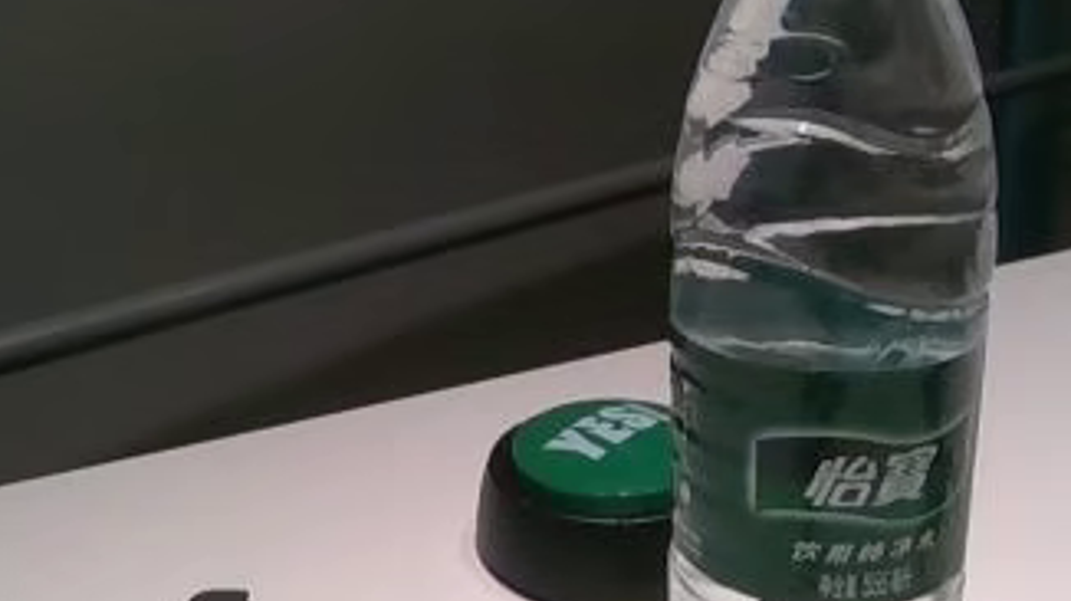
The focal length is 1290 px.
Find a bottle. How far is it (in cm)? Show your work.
Pixel: (832, 316)
Opposite edges: (668, 311), (986, 320)
Size in pixels = √((986 - 668)² + (320 - 311)²) = 318 px
Real size ≈ 6.2 cm
Depth = focal length · real size / size in pixels = 1290 · 6.2 / 318 = 25.2 cm
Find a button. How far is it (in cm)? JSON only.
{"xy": [589, 477], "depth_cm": 38.6}
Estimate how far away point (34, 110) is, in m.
0.895
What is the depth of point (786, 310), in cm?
24.8
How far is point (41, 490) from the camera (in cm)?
47.5
